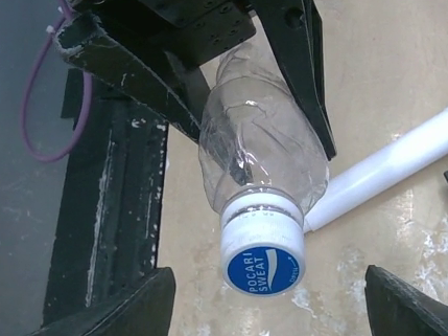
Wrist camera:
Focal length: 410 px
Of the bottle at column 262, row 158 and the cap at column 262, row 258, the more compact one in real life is the cap.
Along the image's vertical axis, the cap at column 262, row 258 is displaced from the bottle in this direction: down.
